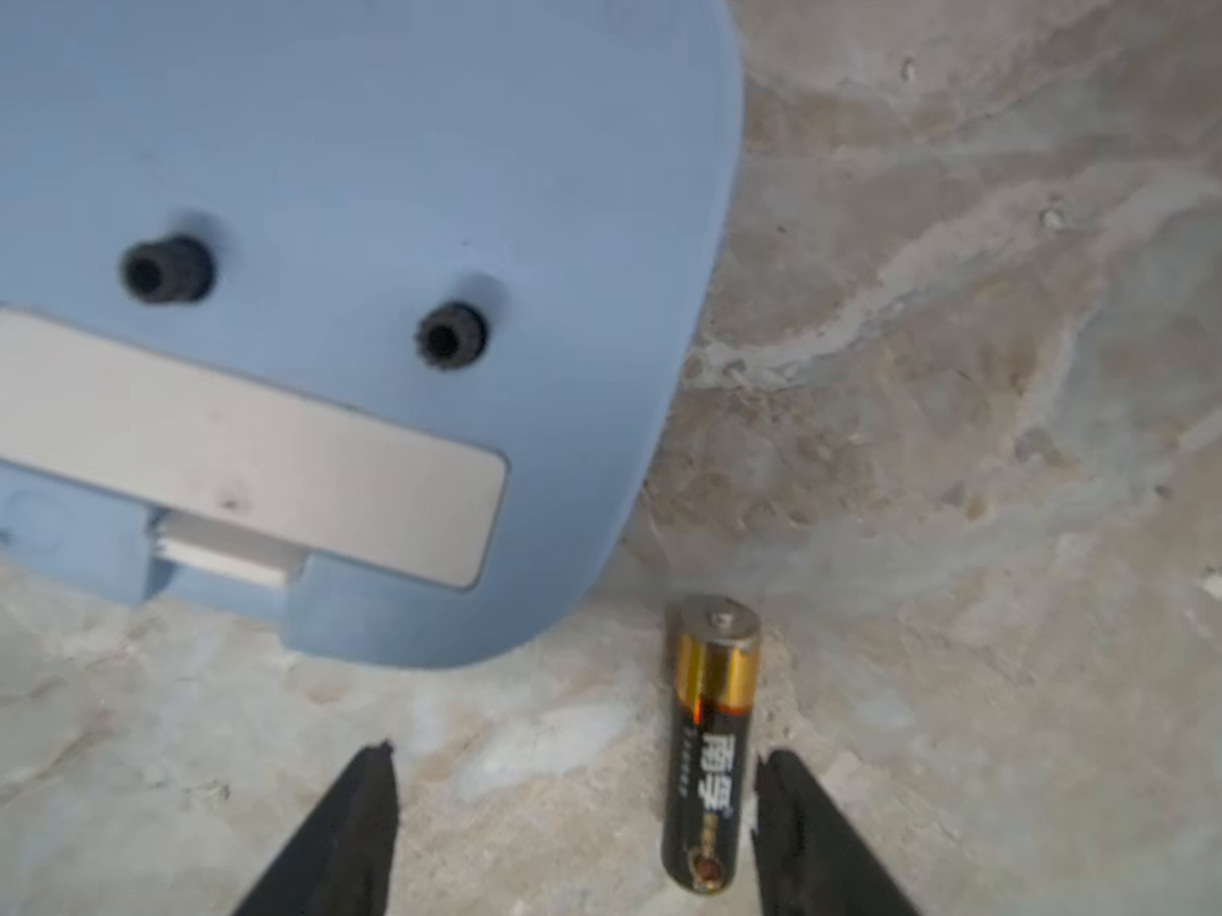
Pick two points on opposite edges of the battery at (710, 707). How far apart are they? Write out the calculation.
True size ≈ 5.1 cm
Edges: (691, 890), (722, 596)
Size in pixels = √((722 − 691)² + (890 − 596)²) = 296 px
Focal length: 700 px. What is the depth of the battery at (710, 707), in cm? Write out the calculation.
Distance from the camera = focal length × true size / size in pixels = 700 × 5.1 / 296 = 12.1 cm
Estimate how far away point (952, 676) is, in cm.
13.5
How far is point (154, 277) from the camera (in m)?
0.072
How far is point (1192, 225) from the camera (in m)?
0.117
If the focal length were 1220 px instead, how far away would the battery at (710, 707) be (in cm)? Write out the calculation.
Distance from the camera = focal length × true size / size in pixels = 1220 × 5.1 / 296 = 21.0 cm
